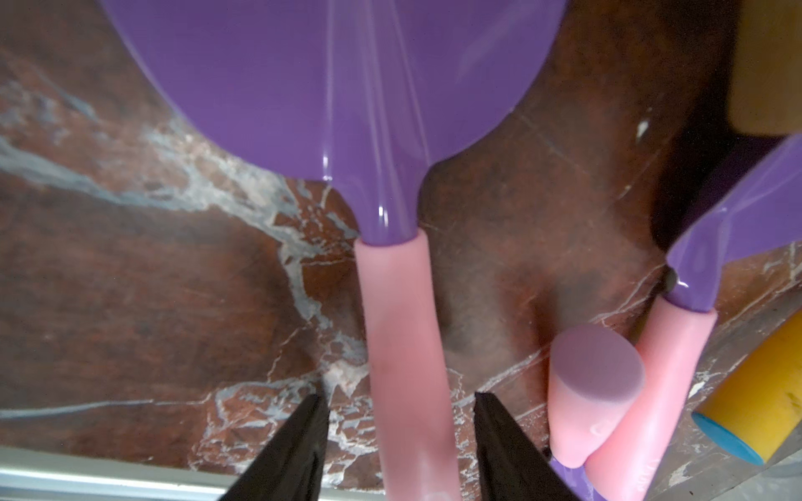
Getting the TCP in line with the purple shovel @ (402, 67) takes 0.00 m to the right and 0.09 m up.
